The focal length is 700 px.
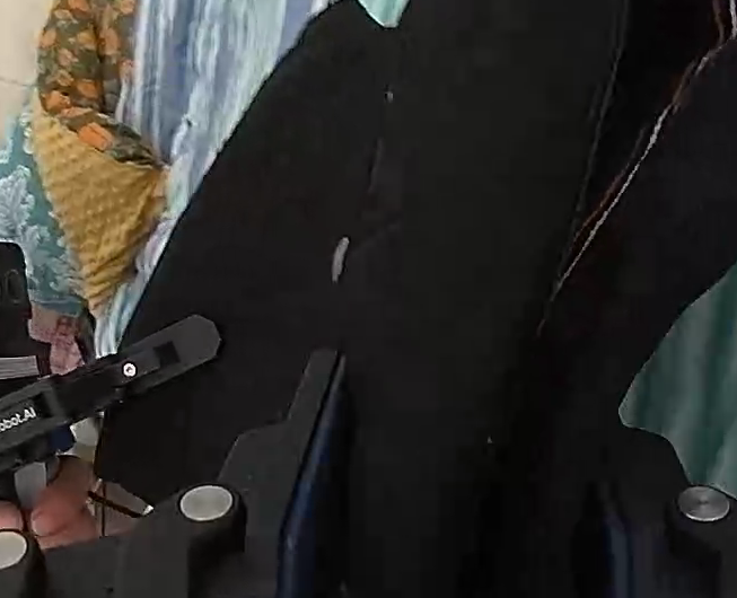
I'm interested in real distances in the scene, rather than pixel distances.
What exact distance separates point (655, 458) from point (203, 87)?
74.0 centimetres

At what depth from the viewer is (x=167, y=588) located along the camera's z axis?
0.068 metres

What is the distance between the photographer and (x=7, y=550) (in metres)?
0.074

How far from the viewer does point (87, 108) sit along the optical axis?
85.7cm

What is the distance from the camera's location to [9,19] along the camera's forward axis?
3.458ft

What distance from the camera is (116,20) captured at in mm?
910

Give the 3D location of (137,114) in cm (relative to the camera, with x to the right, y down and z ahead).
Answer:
(-31.4, -23.6, 87.3)

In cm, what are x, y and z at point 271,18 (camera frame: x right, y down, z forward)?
(-8.7, -23.6, 55.8)

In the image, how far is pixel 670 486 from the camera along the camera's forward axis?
0.084 m

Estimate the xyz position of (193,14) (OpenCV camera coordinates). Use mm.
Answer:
(-229, -350, 809)

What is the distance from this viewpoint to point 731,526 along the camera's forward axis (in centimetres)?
7.2

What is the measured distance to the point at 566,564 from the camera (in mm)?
92

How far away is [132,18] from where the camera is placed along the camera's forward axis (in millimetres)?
896

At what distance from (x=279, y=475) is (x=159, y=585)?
2.6cm
